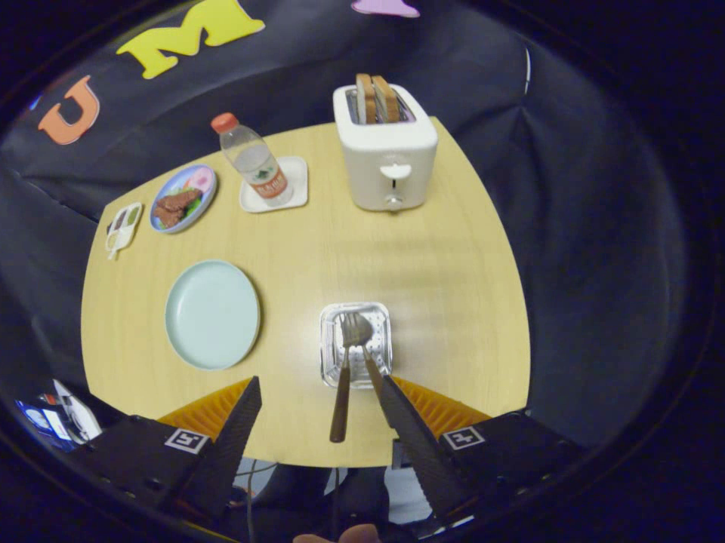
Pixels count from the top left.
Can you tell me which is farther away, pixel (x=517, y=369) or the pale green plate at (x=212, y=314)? the pale green plate at (x=212, y=314)
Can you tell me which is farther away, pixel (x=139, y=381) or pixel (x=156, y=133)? pixel (x=156, y=133)
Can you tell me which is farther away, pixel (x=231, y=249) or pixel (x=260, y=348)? pixel (x=231, y=249)
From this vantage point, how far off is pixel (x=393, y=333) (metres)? 0.324 m
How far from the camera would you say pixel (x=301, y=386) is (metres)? 0.304 m
